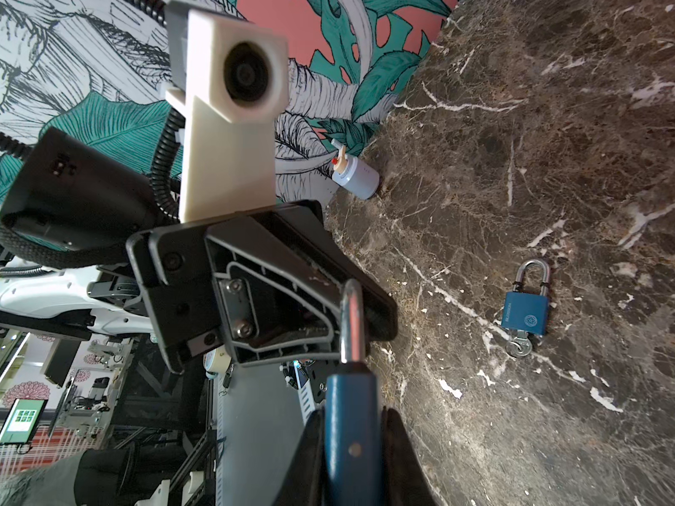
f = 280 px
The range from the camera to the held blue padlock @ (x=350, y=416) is 6.6cm.
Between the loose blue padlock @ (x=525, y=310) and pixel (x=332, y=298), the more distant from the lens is the loose blue padlock @ (x=525, y=310).
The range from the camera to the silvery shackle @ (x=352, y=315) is 8.2cm.
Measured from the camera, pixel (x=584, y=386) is 22.3cm away.
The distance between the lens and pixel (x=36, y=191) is 14.8cm.
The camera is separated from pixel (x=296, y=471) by 6.2cm.
